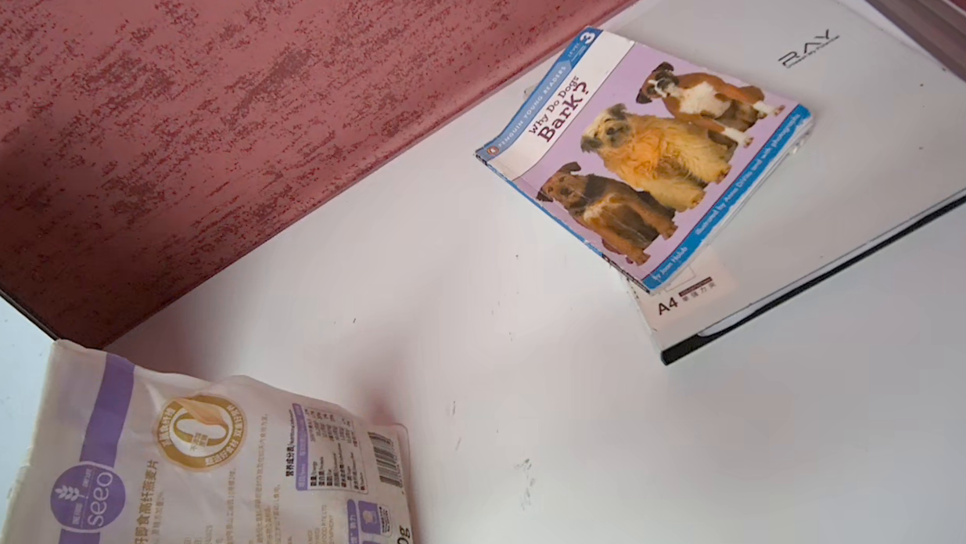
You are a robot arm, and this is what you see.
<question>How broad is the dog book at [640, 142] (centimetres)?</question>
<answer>Probably around 15 cm.</answer>
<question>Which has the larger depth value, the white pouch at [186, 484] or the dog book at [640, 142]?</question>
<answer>The dog book lies farther out.</answer>
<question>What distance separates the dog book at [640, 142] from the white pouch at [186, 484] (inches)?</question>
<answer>Straight line: 14 in.</answer>
